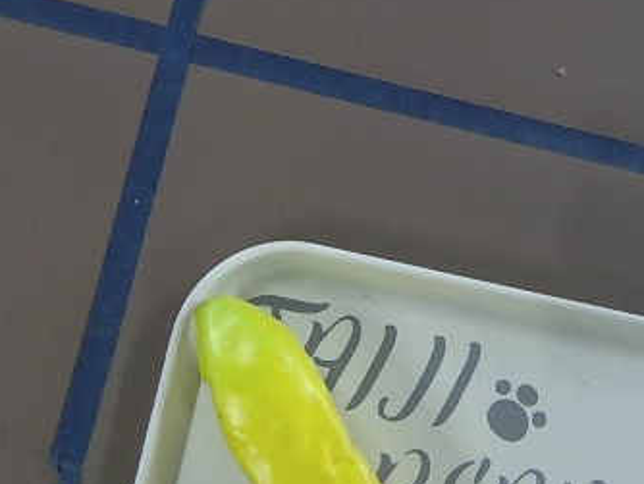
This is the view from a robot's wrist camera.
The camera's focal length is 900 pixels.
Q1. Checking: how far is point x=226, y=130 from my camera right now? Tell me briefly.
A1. Roughly 292 mm.

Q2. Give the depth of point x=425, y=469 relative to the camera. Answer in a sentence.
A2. It's 289 mm away.

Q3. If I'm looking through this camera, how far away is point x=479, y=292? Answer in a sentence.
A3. I'd estimate 291 mm.

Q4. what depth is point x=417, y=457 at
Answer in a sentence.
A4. The camera is 289 mm from point x=417, y=457.

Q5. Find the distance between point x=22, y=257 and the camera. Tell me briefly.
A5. Maybe 285 mm.

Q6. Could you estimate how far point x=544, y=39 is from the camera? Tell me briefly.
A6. 303 mm, roughly.

